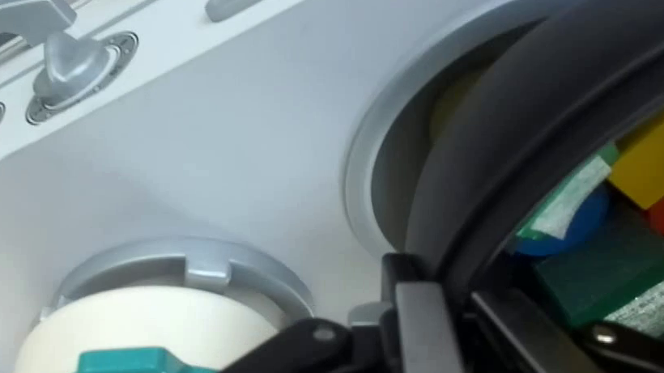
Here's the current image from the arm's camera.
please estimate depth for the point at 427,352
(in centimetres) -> 10.5
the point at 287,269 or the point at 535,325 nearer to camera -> point at 535,325
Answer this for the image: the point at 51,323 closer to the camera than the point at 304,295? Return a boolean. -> True
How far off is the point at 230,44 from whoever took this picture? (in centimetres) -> 20.1
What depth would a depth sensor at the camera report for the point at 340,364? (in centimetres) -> 11.3
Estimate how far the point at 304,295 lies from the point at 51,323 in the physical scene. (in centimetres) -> 10.7
